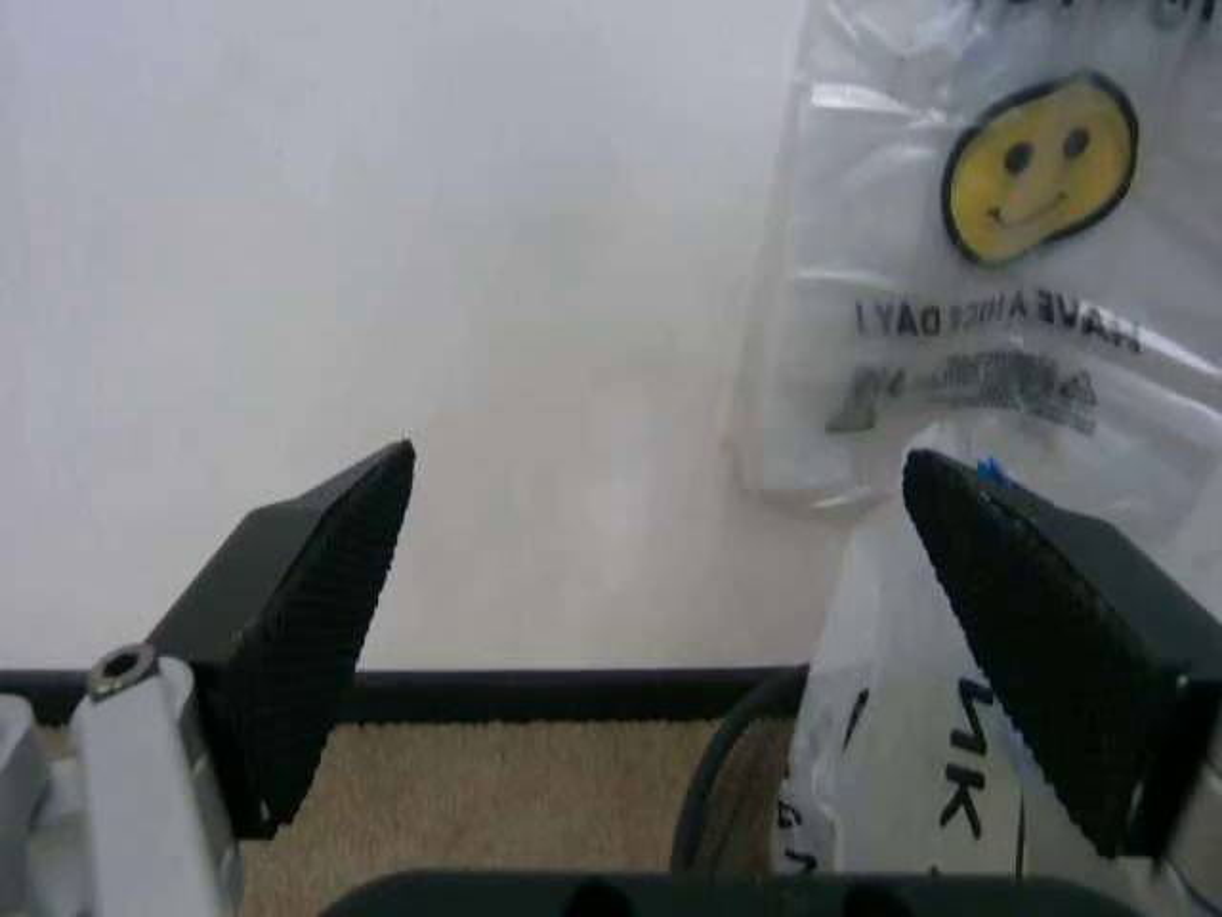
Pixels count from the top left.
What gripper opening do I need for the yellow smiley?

I'd say 117 millimetres.

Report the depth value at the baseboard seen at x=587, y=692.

Somewhere near 580 millimetres.

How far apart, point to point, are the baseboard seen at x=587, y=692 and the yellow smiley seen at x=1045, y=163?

They're about 458 millimetres apart.

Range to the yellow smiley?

Its depth is about 356 millimetres.

